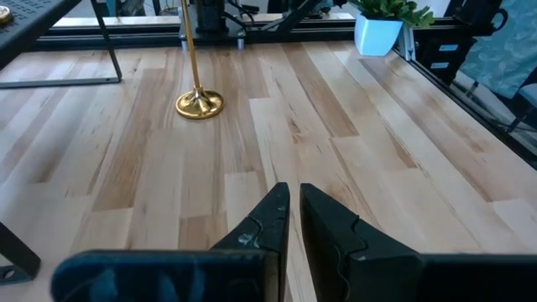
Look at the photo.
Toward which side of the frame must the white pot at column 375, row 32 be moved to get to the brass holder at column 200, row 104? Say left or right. left
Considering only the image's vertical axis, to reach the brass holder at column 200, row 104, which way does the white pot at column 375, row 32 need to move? down
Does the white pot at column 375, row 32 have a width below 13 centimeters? yes
